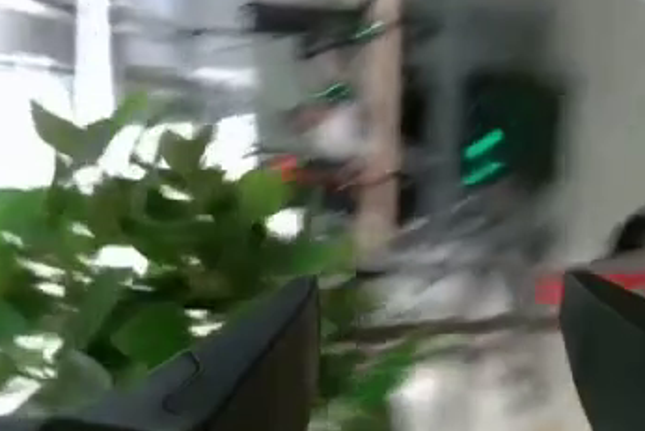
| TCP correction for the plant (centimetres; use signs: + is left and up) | [+12.4, -6.3] |
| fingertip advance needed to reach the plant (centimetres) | 9.6 |
